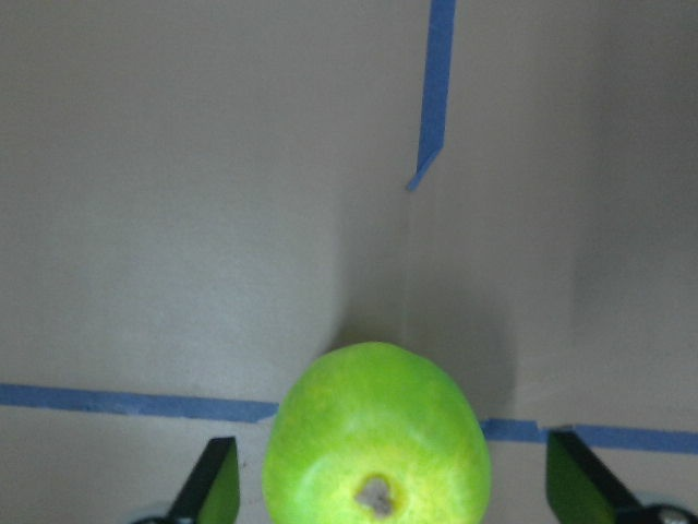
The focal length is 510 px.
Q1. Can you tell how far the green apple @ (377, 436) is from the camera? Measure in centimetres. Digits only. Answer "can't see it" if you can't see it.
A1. 15.3

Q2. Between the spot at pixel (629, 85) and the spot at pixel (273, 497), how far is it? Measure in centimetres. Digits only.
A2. 20.2

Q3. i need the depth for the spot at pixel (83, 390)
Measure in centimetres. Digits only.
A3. 22.1

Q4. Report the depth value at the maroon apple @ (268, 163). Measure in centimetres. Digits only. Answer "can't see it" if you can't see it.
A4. can't see it

